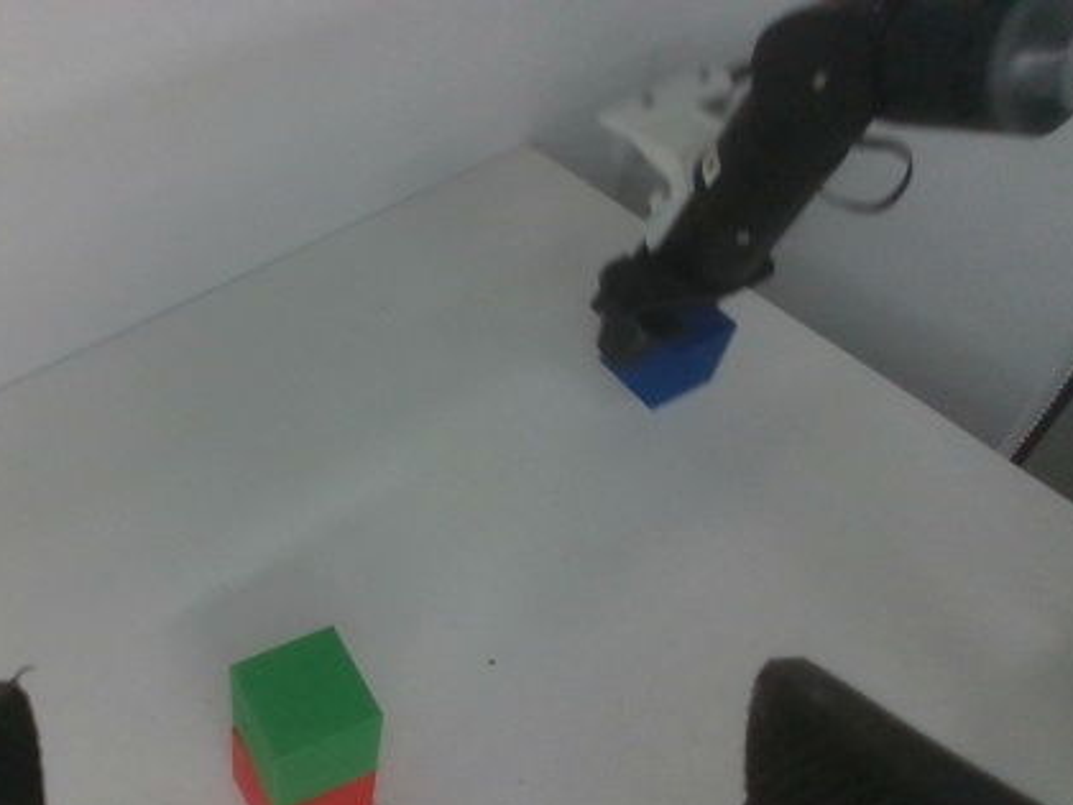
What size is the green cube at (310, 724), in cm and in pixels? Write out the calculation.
True span ≈ 6.7 cm
Edges: (276, 647), (338, 785)
Span in the image = √((338 - 276)² + (785 - 647)²) = 151 px
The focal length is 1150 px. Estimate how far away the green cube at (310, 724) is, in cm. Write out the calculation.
Depth = focal length · true span / span in the image = 1150 · 6.7 / 151 = 51.0 cm
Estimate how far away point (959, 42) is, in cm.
43.4
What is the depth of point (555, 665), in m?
0.621
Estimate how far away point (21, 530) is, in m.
0.676
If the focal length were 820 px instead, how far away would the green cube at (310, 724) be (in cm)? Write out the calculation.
Depth = focal length · true span / span in the image = 820 · 6.7 / 151 = 36.4 cm
